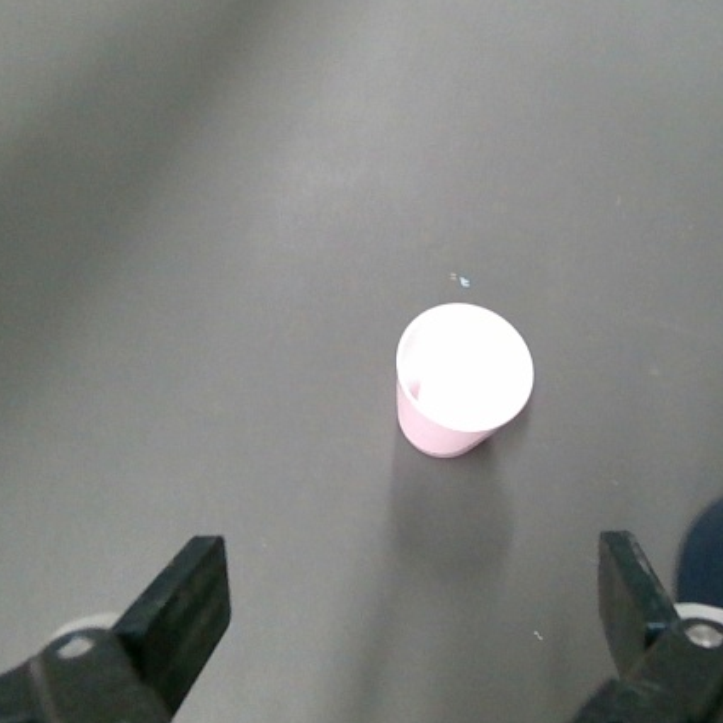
(1) Moving forward 10 centimetres along where it's aimed, does the hand stay short of the pink cup?
Solution: yes
(2) vertical offset of the pink cup from the tool axis in the gripper's frame? Use centimetres. Just the number. Use signs: + is up.
Solution: +1.6
(3) What's the lateral misalignment of the pink cup relative to the jaws? Use centimetres. Just the number. Use signs: + is left.
Solution: -1.4
